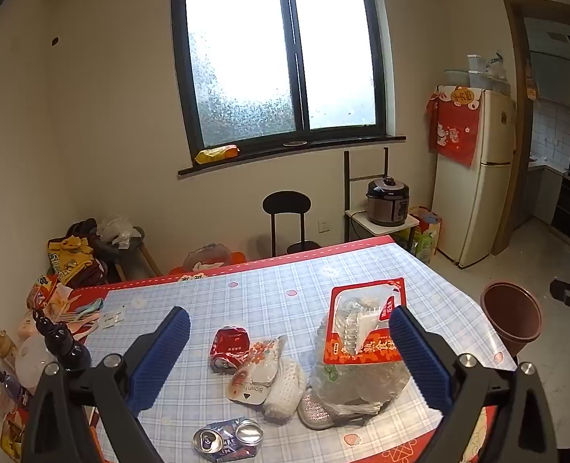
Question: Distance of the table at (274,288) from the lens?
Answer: 69.4 centimeters

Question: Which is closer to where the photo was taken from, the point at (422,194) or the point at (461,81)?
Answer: the point at (461,81)

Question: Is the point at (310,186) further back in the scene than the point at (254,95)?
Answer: yes

